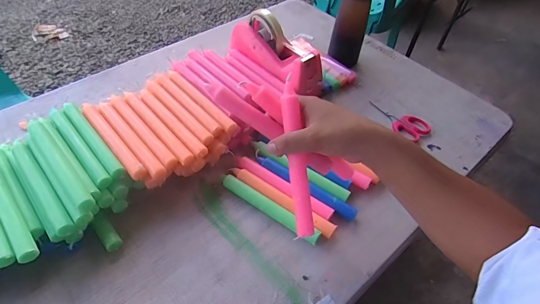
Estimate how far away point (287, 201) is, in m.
0.46
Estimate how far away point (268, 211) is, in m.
0.45
